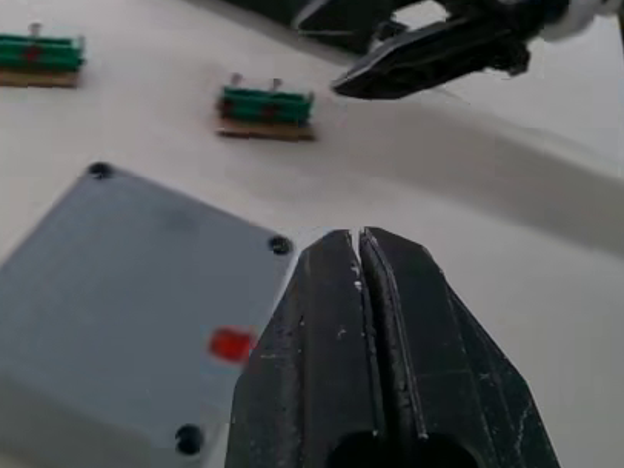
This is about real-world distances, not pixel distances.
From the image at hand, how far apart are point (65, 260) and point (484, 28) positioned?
7.69 inches

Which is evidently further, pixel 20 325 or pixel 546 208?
pixel 546 208

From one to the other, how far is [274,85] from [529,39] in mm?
130

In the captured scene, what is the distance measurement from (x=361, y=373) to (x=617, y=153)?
364 mm

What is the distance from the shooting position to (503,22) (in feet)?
0.846

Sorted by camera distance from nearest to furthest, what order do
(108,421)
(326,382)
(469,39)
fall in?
(326,382) → (108,421) → (469,39)

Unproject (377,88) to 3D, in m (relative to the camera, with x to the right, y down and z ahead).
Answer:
(0.029, -0.065, 0.268)

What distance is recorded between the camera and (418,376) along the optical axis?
6.4 cm

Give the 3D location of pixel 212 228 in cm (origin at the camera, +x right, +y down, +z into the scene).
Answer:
(-3.0, -0.2, 18.2)

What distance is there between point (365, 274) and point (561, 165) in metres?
0.302

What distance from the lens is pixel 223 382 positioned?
0.151 meters

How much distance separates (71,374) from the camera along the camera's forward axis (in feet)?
0.469

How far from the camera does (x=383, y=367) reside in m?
0.069

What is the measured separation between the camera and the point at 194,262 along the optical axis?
0.566 ft

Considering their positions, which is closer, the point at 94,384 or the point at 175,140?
the point at 94,384

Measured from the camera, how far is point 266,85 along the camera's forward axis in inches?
12.69

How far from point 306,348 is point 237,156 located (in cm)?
22.3

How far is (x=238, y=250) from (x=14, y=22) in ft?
0.704

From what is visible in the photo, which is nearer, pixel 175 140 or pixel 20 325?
pixel 20 325

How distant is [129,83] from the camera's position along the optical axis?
29.7cm

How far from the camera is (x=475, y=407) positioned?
0.062 metres

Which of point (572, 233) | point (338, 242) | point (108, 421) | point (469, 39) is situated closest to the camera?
point (338, 242)

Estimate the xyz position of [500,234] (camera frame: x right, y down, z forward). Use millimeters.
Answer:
(91, 0, 294)
